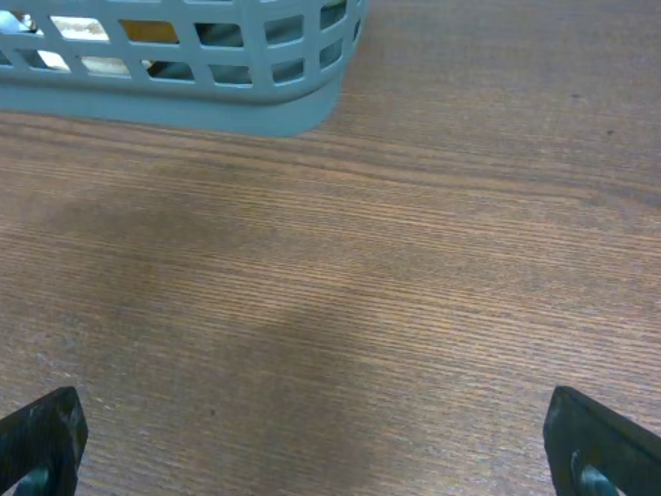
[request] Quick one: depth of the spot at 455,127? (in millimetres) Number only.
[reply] 269
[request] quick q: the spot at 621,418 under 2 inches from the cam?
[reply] No
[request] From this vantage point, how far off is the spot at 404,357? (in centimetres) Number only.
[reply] 19.6
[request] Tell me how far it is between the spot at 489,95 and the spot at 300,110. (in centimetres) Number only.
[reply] 12.2
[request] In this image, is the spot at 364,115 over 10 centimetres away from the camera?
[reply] Yes
